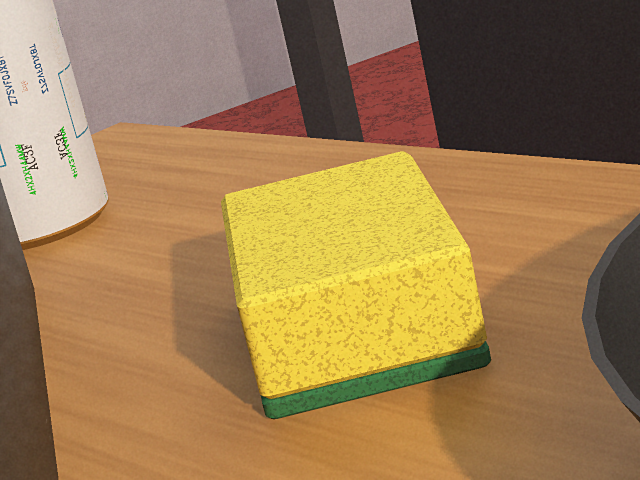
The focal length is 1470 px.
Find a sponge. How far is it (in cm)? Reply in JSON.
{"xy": [351, 285], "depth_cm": 40.3}
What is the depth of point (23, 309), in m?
0.467
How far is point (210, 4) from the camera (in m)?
4.220
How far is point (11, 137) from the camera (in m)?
0.590
